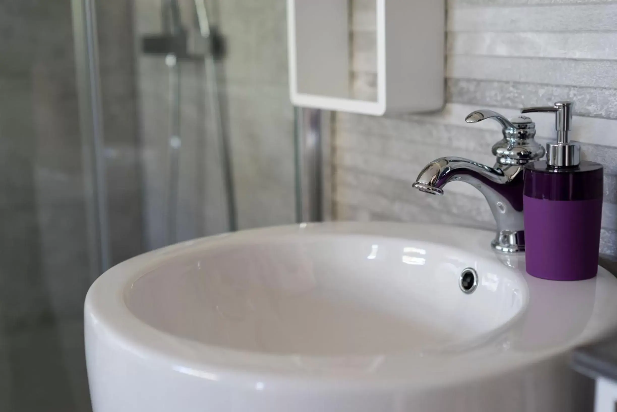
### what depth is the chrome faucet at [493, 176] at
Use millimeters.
1117

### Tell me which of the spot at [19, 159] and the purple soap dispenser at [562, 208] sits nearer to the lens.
purple soap dispenser at [562, 208]

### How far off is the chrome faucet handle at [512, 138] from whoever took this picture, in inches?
44.0

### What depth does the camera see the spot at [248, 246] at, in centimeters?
120.0

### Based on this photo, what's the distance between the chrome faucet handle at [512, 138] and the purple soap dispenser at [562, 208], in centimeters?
13.0

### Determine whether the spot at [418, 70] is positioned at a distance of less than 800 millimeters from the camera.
No

